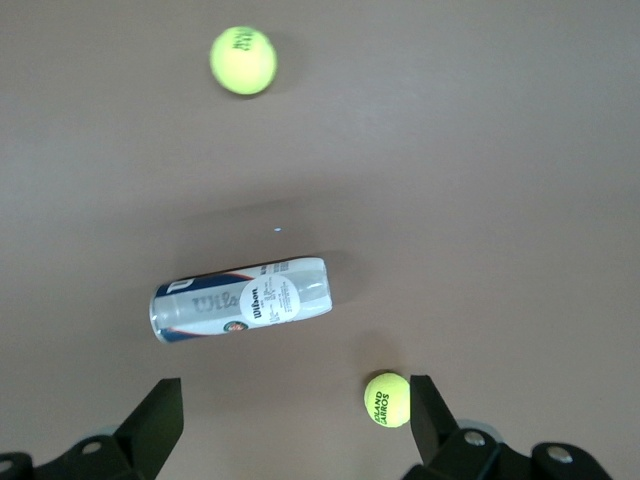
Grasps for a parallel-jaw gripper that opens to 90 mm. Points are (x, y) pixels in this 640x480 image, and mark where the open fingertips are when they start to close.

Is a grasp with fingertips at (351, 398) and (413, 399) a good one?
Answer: Yes

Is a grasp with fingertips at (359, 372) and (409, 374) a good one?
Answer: No

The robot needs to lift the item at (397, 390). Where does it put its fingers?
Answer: [[357, 394], [407, 396]]

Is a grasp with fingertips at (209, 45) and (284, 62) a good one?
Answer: Yes

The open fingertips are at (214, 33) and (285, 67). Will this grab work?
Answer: Yes

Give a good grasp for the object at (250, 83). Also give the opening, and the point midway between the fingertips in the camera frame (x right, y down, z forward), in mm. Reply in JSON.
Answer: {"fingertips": [[216, 91], [275, 35]], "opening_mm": 89, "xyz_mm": [-86, -199, 430]}

